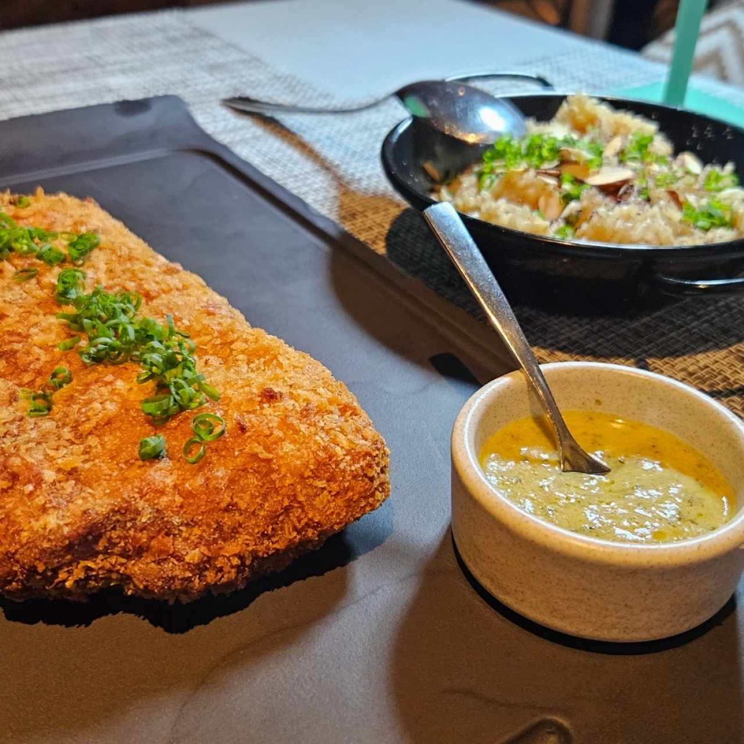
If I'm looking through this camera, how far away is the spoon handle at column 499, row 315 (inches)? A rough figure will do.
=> 14 in
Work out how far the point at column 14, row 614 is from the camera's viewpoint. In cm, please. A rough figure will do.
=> 32 cm
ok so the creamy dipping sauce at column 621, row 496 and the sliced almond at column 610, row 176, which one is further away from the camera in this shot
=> The sliced almond
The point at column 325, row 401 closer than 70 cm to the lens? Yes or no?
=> Yes
